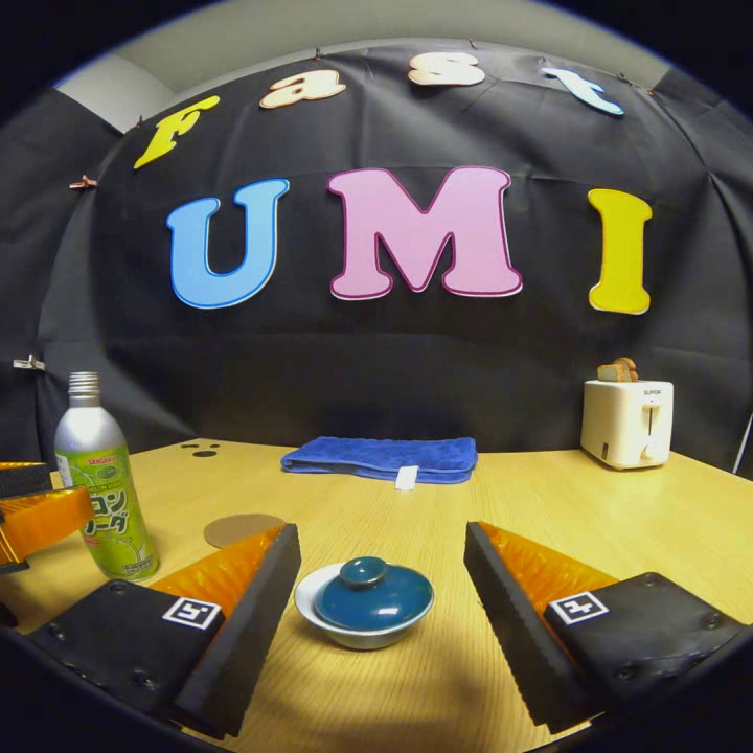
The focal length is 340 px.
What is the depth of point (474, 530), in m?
0.13
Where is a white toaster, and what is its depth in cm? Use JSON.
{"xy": [628, 420], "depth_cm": 45.8}
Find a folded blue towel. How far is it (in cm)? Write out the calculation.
Pixel: (382, 458)
Edges: (282, 458), (476, 460)
Apparent size = √((476 − 282)² + (460 − 458)²) = 194 px
Real size ≈ 37.1 cm
Distance = focal length × real size / apparent size = 340 × 37.1 / 194 = 65.0 cm
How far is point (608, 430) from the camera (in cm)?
51.5
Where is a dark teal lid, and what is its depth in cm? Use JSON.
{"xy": [366, 598], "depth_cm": 13.9}
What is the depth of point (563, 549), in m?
0.27
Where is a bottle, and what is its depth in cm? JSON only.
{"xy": [103, 481], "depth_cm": 16.7}
